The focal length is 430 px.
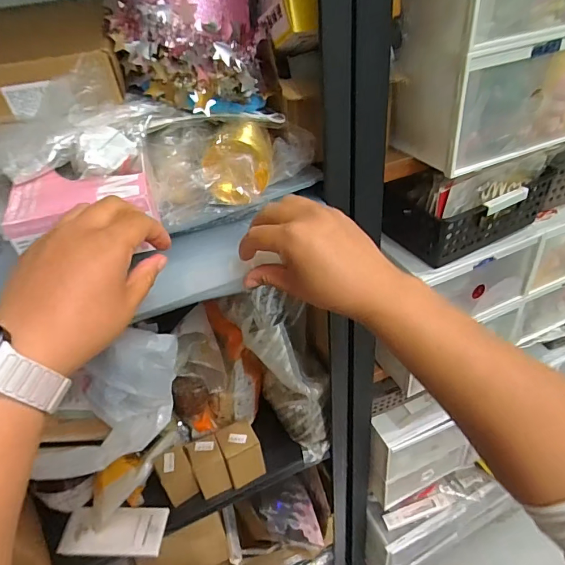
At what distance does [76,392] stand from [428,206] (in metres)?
0.567

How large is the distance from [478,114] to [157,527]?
0.735 meters

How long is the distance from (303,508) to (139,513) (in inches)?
13.52

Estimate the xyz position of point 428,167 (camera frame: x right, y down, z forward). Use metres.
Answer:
(0.177, -0.140, 0.516)

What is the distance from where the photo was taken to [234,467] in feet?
2.305

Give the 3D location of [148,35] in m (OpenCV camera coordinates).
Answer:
(-0.124, -0.229, 0.395)

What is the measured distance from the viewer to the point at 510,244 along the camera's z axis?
0.595 meters

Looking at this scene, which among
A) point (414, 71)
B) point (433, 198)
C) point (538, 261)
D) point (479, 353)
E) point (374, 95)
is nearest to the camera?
point (479, 353)

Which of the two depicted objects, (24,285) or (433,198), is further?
(433,198)

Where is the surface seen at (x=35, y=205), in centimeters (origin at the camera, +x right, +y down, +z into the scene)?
(-20.4, -6.4, 35.2)

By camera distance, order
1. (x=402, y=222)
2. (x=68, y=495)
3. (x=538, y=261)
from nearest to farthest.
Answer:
(x=402, y=222)
(x=538, y=261)
(x=68, y=495)

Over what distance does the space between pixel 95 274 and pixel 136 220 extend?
0.052 meters

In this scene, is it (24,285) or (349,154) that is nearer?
(24,285)

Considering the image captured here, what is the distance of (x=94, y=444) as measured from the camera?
2.108 ft

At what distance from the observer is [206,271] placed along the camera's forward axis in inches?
18.93

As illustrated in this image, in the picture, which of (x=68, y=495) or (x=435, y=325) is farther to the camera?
(x=68, y=495)

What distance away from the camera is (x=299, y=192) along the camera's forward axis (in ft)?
1.551

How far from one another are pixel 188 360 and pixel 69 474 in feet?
0.741

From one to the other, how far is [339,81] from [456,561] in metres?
1.331

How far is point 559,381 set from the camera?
0.893ft

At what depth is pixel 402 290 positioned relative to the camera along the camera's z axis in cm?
30.5

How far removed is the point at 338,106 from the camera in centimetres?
42.4

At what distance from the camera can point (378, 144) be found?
46.5 cm
